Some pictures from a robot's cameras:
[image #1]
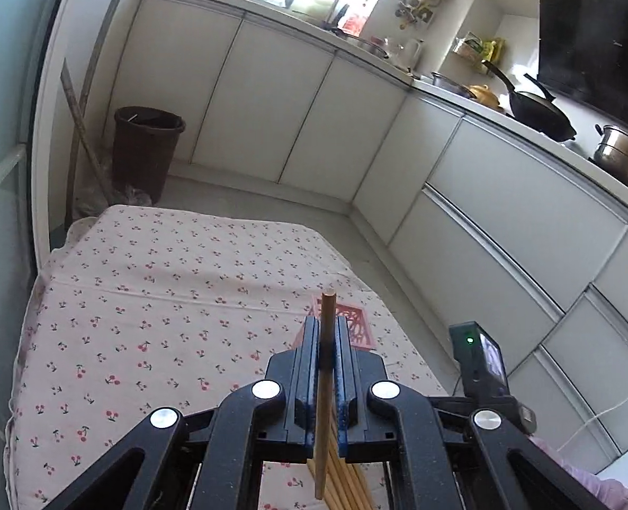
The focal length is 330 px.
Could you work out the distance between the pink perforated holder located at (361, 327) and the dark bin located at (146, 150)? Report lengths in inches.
34.0 inches.

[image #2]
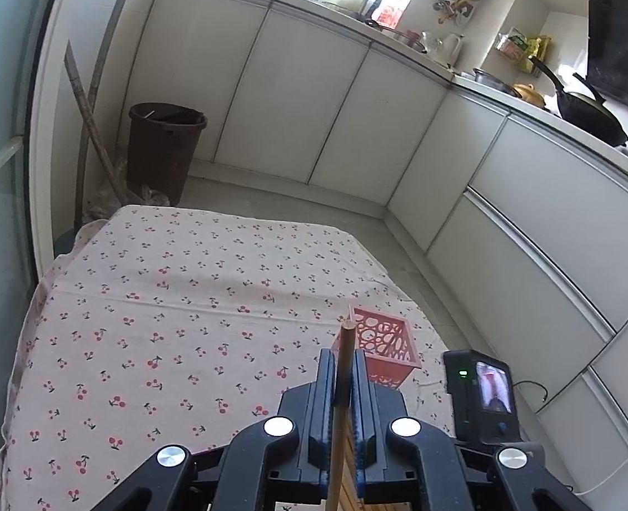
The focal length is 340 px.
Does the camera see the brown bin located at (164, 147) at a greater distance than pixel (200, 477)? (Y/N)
Y.

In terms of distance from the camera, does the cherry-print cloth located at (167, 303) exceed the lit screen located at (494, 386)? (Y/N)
Y.

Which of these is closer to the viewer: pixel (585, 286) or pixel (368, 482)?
Pixel (368, 482).

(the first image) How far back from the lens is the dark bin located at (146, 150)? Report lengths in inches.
35.0 inches.

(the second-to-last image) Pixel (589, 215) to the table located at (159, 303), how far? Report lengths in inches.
38.3 inches.

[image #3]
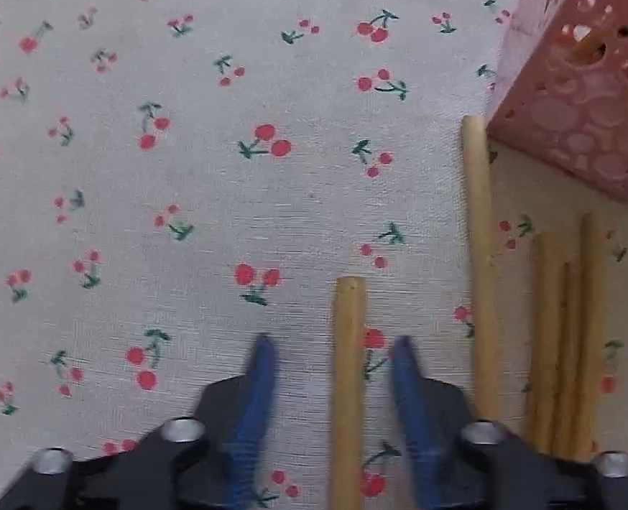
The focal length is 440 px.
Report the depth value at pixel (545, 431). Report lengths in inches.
4.6 inches.

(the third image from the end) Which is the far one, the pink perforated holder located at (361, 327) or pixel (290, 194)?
Pixel (290, 194).

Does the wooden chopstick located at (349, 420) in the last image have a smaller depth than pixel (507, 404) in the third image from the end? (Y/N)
Y.

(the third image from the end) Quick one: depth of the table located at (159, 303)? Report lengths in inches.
16.7 inches.

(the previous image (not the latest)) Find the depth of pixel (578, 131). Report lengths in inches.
27.5 inches.

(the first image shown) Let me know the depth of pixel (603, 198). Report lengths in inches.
23.0 inches.

